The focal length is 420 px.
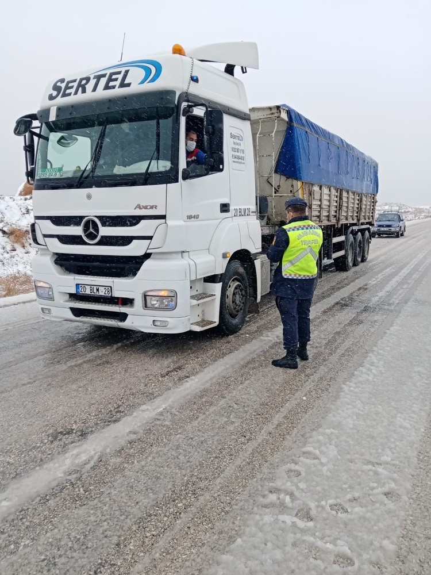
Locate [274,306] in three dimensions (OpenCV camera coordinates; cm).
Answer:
(104, 33, 723)

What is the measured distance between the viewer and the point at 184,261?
4.34 metres

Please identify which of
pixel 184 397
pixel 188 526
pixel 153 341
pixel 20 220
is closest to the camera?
pixel 188 526

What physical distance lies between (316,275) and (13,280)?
8769 mm

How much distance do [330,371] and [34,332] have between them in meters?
3.90

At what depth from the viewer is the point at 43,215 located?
4793mm

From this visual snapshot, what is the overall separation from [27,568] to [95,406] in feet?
5.30

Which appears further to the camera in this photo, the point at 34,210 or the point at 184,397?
the point at 34,210

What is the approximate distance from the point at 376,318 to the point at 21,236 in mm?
11958

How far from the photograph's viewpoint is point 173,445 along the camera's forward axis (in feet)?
9.57

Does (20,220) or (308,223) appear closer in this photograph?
(308,223)

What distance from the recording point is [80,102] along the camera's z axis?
4617 millimetres

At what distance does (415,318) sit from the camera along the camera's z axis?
626 centimetres

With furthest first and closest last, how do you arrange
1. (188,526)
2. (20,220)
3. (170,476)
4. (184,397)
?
1. (20,220)
2. (184,397)
3. (170,476)
4. (188,526)

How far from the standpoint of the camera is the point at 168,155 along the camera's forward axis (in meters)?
4.21

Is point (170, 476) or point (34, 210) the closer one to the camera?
point (170, 476)

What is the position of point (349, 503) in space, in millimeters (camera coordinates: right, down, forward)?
(746, 1209, 2320)

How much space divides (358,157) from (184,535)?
1176 centimetres

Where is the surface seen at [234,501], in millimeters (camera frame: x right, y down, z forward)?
(105, 1207, 2342)

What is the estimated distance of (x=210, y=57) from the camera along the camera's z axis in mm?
5090

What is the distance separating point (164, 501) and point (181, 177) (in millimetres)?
3025

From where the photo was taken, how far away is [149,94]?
4262mm

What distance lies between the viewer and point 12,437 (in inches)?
119
